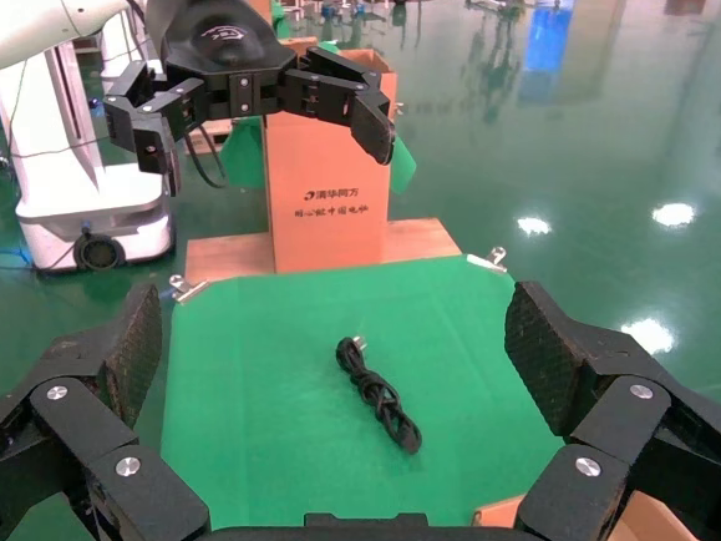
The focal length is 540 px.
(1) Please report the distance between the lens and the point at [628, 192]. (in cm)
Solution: 256.5 cm
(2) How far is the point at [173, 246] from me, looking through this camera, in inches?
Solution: 95.4 in
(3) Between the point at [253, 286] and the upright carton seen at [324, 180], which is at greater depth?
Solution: The upright carton seen at [324, 180]
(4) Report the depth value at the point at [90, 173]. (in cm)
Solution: 204.3 cm
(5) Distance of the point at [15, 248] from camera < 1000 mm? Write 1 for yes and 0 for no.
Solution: 0
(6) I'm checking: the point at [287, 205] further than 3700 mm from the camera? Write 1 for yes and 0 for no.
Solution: 0
